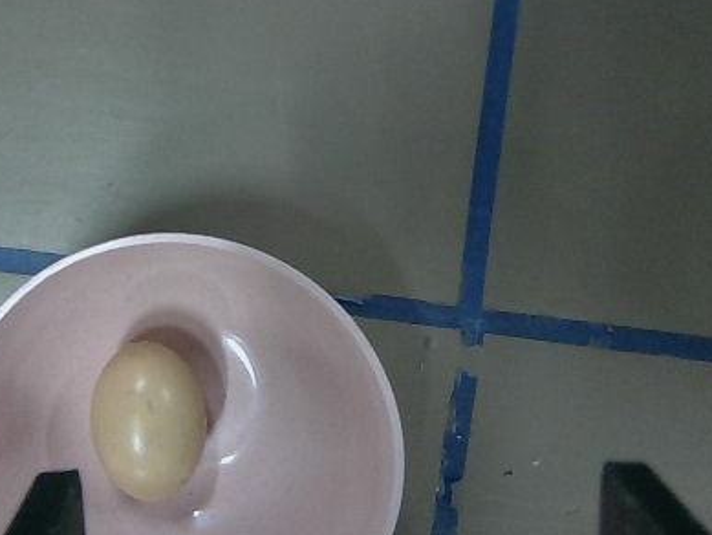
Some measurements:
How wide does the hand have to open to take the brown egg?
4.2 cm
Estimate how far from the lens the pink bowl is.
31.1 cm
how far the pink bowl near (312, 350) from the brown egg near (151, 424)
6.3 cm
